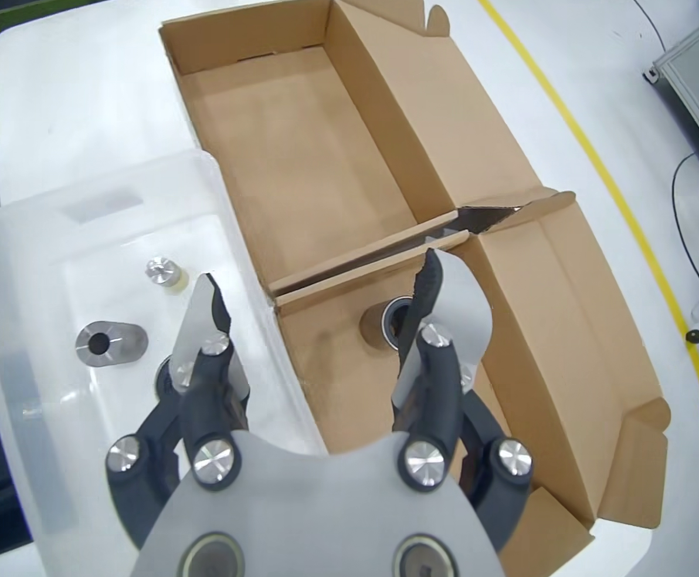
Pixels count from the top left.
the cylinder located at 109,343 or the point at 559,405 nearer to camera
The cylinder located at 109,343

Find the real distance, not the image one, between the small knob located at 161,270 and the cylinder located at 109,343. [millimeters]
76 millimeters

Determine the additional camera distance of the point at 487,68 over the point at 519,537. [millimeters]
1048 millimeters

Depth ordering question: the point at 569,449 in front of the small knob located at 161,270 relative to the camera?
No

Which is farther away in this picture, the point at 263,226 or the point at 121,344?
The point at 263,226

